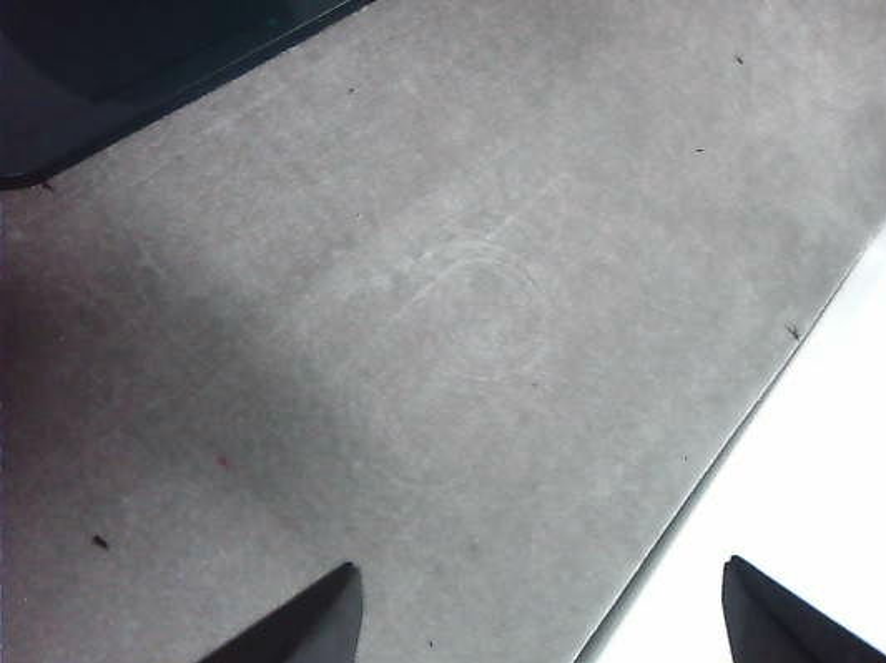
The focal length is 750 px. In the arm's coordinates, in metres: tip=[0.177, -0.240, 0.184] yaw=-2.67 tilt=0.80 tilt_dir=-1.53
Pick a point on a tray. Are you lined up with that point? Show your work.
Tray: at (102, 65)
Where the gripper would land, going straight down: (365, 633)
Gap right in the image ≈ -0.112 m
Gap up in the image ≈ 0.195 m
Image right, in the arm's axes = (cos(yaw), sin(yaw)) = (cos(-2.67), sin(-2.67)) = (-0.891, -0.454)
Image up, in the arm's axes = (-sin(yaw), cos(yaw)) = (0.454, -0.891)
Move = gap right · image right + gap up · image up = -0.112 · (-0.891, -0.454) + 0.195 · (0.454, -0.891) = (0.188, -0.123) m
Target = tip + move = (0.177, -0.240) + (0.188, -0.123) = (0.365, -0.363) m
Distance to move = √(0.188² + (-0.123)²) = 0.225 m
Lined up (within 0.02 m)? 0.225 ≥ 0.02, so no
